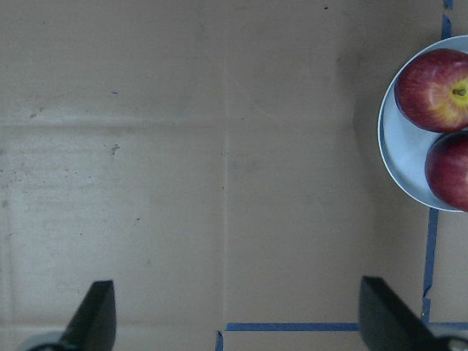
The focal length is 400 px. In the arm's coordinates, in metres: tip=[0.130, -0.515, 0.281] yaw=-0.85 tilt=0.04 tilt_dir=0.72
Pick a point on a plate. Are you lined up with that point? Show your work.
Plate: at (404, 143)
Spot straight below the gripper: (218, 182)
Gap right in the image ≈ 0.198 m
Gap up in the image ≈ 0.039 m
Image right, in the arm's axes = (cos(yaw), sin(yaw)) = (cos(-0.85), sin(-0.85)) = (0.660, -0.751)
Image up, in the arm's axes = (-sin(yaw), cos(yaw)) = (0.751, 0.660)
Move = gap right × image right + gap up × image up = 0.198 × (0.660, -0.751) + 0.039 × (0.751, 0.660) = (0.160, -0.123) m
New position = tip + move = (0.130, -0.515) + (0.160, -0.123) = (0.290, -0.638) m
Distance to move = √(0.160² + (-0.123)²) = 0.202 m
Lined up (within 0.02 m)? 0.202 ≥ 0.02, so no
